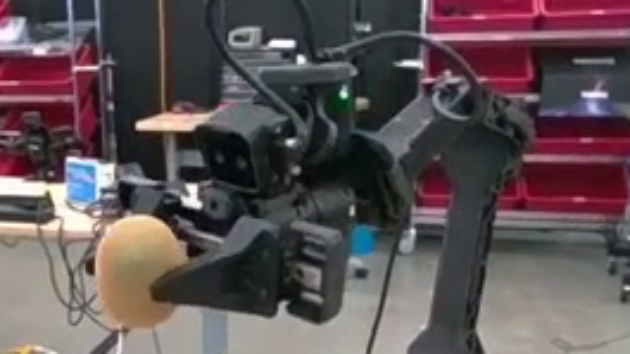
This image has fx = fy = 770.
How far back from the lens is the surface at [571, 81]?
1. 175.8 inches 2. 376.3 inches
1
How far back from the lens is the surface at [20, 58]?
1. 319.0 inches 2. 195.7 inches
2
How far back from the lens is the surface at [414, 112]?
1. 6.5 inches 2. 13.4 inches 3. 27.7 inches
3
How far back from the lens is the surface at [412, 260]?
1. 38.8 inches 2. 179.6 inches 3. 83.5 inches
2
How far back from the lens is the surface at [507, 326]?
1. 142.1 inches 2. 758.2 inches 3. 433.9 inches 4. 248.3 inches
1
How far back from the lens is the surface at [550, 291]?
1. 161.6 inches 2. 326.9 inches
1
